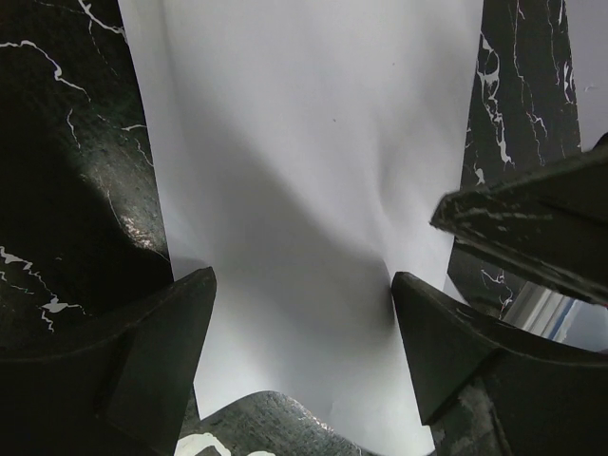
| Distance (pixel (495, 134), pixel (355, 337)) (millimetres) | 173 |
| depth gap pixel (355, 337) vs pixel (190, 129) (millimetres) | 72 |
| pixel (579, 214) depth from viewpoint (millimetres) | 121 |
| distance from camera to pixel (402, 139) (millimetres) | 205 |
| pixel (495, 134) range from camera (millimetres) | 259 |
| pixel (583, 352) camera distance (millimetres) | 72 |
